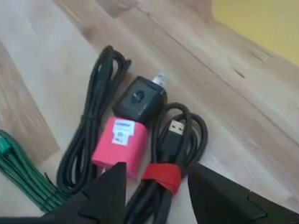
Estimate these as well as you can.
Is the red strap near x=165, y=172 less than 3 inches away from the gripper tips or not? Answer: Yes
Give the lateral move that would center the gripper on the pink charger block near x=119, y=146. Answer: 0.9 inches left
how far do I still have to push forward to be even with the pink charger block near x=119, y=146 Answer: Approx. 2.5 inches
